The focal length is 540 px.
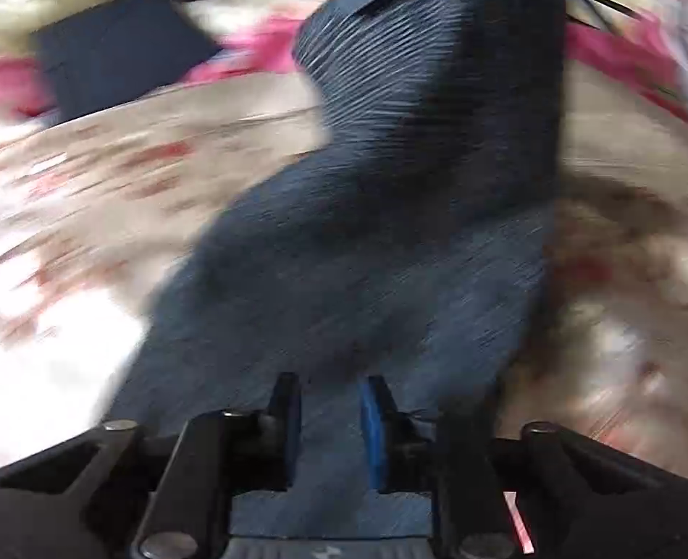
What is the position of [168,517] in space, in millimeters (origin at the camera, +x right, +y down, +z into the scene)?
(-24, 33, 66)

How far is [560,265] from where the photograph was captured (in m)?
0.213

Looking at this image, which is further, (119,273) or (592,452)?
(119,273)

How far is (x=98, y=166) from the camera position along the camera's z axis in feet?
1.104

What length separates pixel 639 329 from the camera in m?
0.179

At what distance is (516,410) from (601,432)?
3.0 cm

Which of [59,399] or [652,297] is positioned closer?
[652,297]

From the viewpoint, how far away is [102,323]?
0.814 feet

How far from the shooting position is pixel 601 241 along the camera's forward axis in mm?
215

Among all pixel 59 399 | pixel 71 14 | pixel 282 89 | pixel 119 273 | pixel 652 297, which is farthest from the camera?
pixel 71 14

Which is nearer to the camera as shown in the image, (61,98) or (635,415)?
(635,415)

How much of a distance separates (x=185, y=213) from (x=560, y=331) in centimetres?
20.2

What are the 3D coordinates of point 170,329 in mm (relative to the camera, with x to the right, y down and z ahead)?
(-68, 20, 204)

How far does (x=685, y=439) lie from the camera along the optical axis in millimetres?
142

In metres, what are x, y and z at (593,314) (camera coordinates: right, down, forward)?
(0.095, 0.014, 0.191)

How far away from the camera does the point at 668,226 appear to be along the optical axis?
0.207 meters

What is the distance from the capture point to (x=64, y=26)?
0.483 metres

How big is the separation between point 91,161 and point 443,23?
0.282 meters

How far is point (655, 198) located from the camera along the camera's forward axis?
21.7 cm

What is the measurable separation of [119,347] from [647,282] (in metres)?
0.234

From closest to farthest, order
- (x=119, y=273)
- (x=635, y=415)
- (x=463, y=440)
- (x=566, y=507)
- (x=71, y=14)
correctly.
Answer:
(x=566, y=507)
(x=463, y=440)
(x=635, y=415)
(x=119, y=273)
(x=71, y=14)

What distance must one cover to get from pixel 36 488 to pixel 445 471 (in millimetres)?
66

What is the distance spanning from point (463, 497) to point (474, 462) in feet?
0.037
